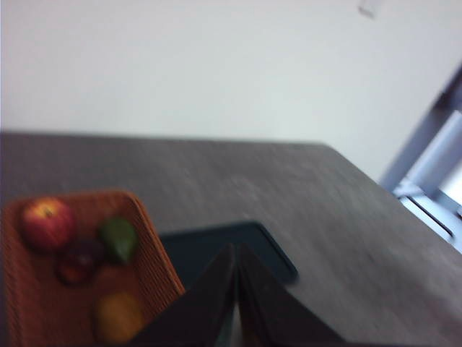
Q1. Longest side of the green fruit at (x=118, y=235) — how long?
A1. ~0.070 m.

